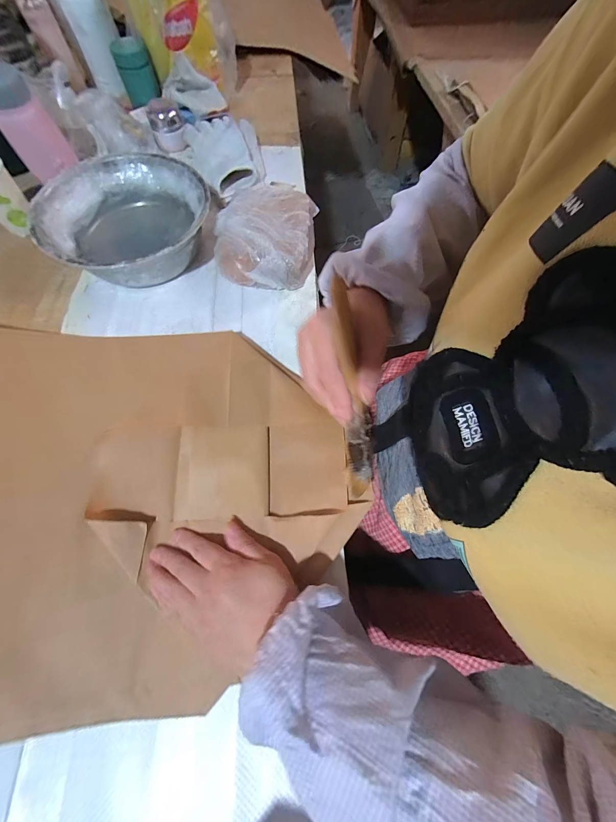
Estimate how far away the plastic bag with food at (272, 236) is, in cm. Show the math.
Edge pixels: (266, 182), (266, 289)
Physical span ≈ 16.0 cm
Apparent span = 289 - 182 = 107 px
Focal length ≈ 290 px
Depth = focal length × physical span / apparent span = 290 × 16.0 / 107 = 43.4 cm
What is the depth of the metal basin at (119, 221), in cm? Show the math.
Edge pixels: (28, 211), (209, 211)
Physical span ≈ 26.9 cm
Apparent span = 209 - 28 = 181 px
Depth = focal length × physical span / apparent span = 290 × 26.9 / 181 = 43.1 cm
